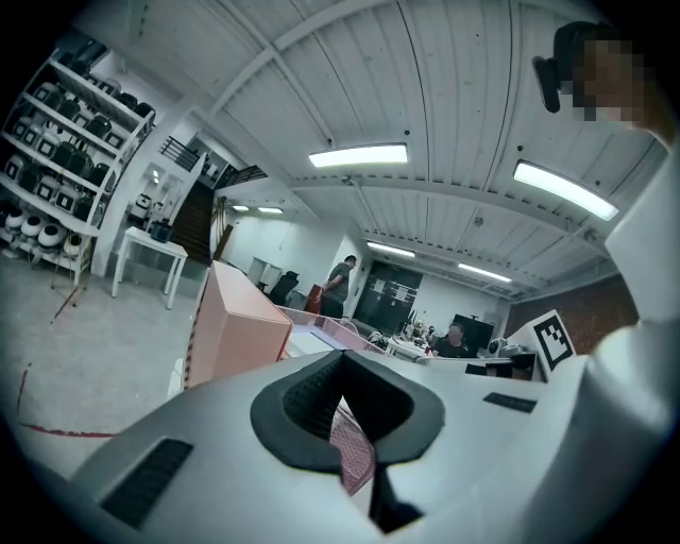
From where the picture was taken, point column 302, row 291 is about 3.64 m away.
Of point column 367, row 239 and point column 345, row 199, the camera is closer to point column 345, row 199.
From the viewpoint of this photo, point column 367, row 228 is 4.13 m away.
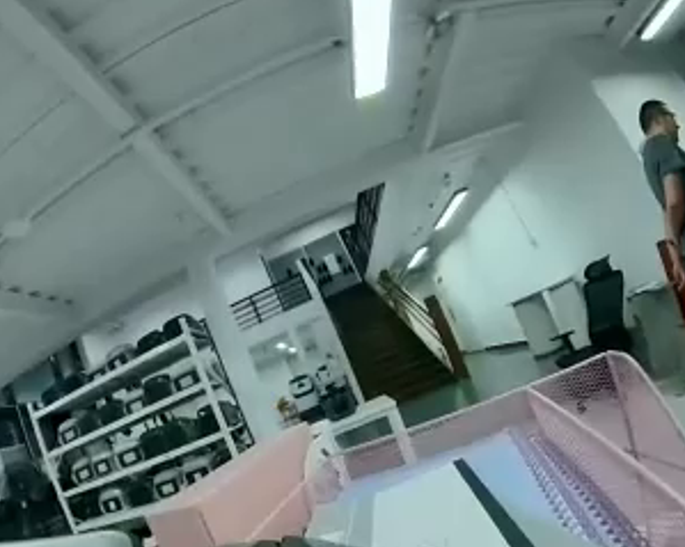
From where the picture was taken, point column 507, row 197 is about 4.14 m away.
Of point column 443, row 60 and point column 562, row 211, the camera is closer to point column 443, row 60.
From the viewpoint of this photo, point column 358, row 131 is 3.07 m away.
